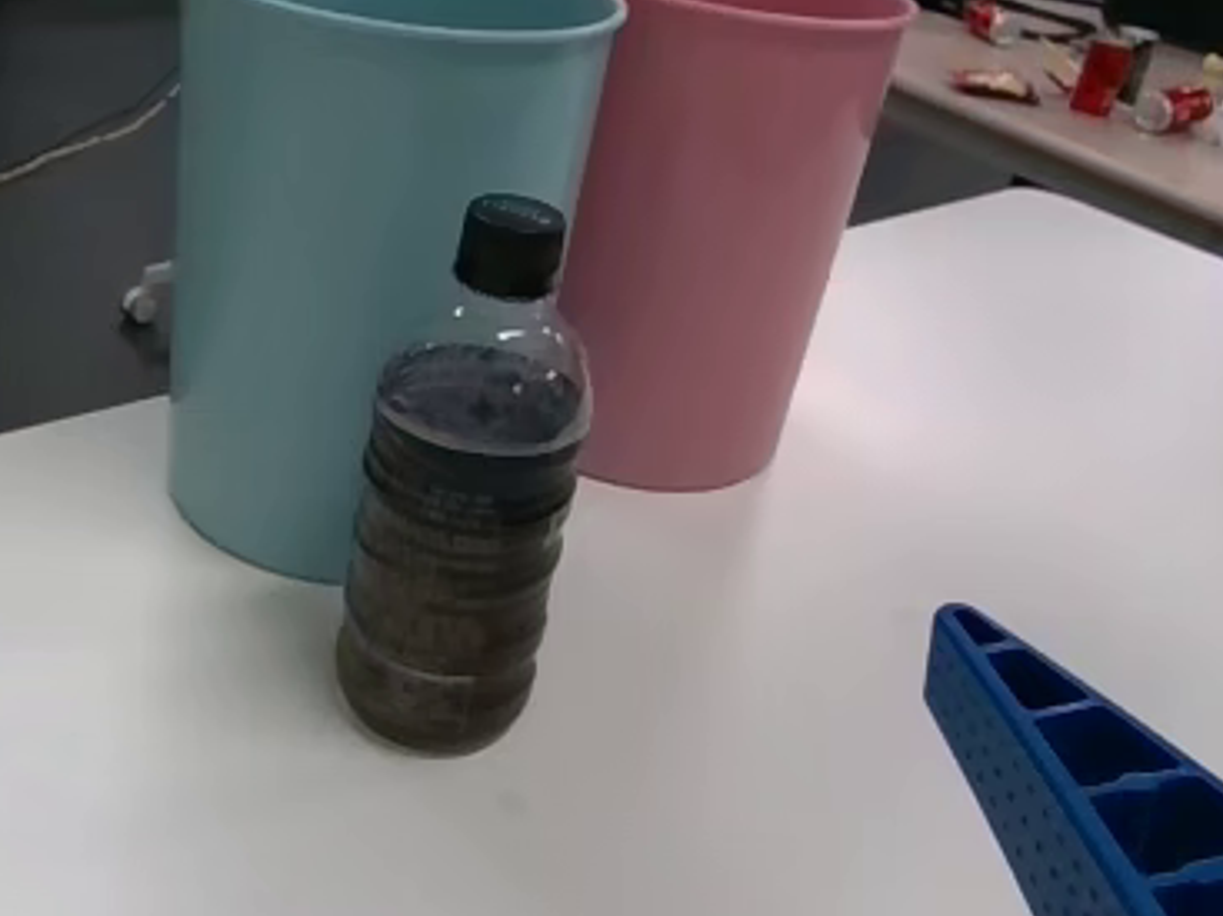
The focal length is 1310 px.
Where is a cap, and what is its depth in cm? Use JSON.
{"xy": [508, 248], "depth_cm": 37.6}
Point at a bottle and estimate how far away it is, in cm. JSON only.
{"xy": [471, 461], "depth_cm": 38.4}
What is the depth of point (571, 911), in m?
0.379
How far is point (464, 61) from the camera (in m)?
0.416
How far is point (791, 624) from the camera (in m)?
0.520
